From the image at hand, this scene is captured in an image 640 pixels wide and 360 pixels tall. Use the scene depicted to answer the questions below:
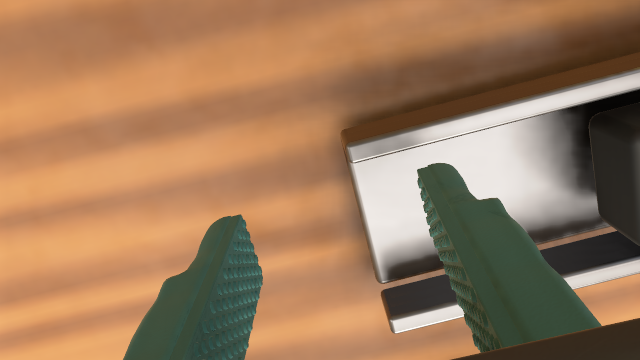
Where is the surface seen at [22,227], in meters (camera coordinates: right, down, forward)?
(-0.127, 0.020, 0.247)

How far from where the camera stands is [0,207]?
244mm

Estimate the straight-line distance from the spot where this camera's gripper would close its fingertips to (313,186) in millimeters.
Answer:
64

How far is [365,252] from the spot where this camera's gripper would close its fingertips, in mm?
76

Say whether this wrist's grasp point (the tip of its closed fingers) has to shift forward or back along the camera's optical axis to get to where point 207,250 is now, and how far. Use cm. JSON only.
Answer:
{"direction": "back", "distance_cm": 2.4}

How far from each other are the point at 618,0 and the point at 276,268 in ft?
0.587

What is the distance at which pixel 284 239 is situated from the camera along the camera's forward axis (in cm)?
25.4

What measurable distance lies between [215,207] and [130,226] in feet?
0.123

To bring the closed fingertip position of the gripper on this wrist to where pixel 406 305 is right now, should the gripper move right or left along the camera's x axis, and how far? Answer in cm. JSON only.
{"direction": "right", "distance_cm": 2.8}

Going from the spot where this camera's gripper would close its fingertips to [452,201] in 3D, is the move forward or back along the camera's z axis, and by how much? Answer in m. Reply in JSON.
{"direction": "back", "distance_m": 0.040}

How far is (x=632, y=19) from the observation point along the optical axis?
0.233 metres

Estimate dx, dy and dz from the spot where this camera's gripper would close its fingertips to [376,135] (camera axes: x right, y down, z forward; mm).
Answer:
(14, -30, 13)

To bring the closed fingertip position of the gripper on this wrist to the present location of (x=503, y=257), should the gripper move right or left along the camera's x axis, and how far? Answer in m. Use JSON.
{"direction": "right", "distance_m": 0.030}

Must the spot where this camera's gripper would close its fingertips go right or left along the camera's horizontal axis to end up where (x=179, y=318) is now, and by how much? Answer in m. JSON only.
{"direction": "left", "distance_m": 0.036}

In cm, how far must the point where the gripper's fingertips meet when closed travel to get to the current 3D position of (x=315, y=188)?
6.4

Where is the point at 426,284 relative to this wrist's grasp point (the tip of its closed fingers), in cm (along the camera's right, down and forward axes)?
(3.8, 2.8, 5.0)

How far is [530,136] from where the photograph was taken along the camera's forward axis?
23.3 cm

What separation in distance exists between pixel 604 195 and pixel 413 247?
76 millimetres

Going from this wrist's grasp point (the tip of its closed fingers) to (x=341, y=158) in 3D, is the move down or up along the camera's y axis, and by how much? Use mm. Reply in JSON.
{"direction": "up", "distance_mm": 23}

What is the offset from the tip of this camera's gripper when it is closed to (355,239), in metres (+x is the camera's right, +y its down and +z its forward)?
(0.010, 0.012, 0.071)
